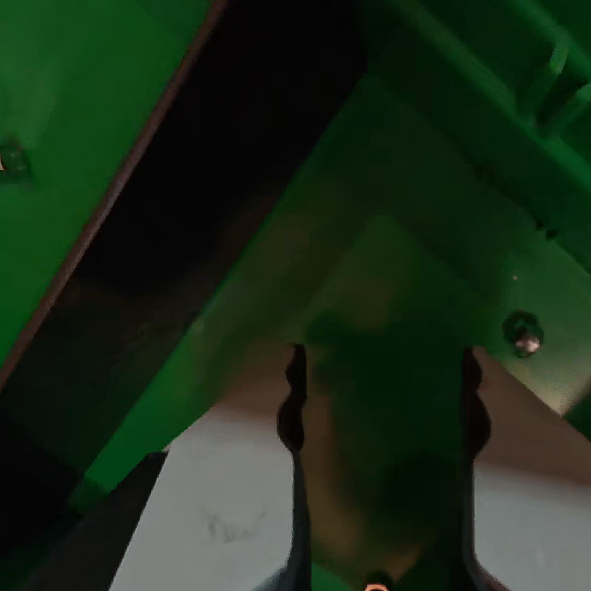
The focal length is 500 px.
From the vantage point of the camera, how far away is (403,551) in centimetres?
16.3

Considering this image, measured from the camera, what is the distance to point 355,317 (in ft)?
0.528

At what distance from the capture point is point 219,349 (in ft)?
0.569

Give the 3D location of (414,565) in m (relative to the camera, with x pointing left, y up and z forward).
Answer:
(-0.044, -0.099, 0.162)

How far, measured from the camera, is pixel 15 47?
0.596 feet

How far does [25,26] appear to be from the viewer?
18.0 cm

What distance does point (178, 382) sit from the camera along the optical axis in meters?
0.178

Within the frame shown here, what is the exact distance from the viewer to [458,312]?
0.499 feet

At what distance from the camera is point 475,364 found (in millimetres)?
114

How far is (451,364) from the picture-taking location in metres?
0.154
